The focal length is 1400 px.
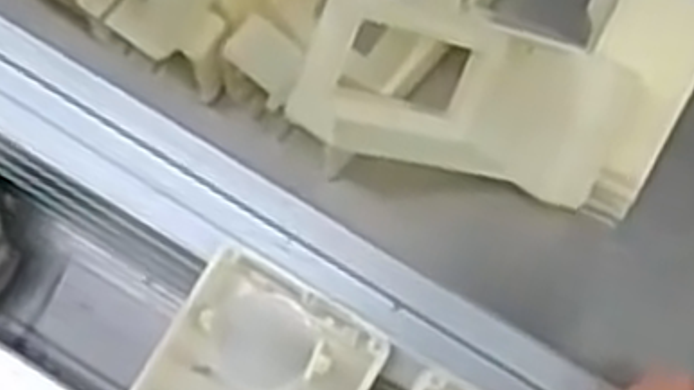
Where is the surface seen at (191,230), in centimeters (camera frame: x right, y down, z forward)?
(-4.1, 0.9, 37.2)

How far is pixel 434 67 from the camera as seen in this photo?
1.654 ft

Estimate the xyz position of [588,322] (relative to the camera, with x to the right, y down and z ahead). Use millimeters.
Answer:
(89, 47, 514)

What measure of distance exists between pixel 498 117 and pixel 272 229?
0.429 ft

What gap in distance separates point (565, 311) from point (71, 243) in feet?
0.60

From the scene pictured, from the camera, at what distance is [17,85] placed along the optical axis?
0.38 metres

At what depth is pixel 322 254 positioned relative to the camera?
14.73 inches

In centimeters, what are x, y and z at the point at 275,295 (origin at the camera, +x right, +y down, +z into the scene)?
(-1.8, 2.6, 36.6)

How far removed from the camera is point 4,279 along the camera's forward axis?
1.545 feet

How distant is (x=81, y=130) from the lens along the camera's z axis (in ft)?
1.23

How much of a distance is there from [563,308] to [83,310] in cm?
17.4

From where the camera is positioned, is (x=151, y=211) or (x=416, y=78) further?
(x=416, y=78)

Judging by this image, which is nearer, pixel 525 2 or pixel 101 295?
pixel 101 295

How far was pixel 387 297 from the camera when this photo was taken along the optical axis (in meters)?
0.37

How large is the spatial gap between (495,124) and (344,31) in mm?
73

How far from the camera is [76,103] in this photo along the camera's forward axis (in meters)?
0.37

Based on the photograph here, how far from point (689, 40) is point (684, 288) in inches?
3.68

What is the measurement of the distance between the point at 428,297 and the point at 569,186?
0.11 metres

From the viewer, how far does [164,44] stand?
455mm

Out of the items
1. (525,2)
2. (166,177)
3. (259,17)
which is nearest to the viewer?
(166,177)

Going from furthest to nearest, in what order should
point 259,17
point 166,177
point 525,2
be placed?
1. point 525,2
2. point 259,17
3. point 166,177

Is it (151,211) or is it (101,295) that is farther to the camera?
(101,295)

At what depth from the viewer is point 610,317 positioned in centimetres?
51.2
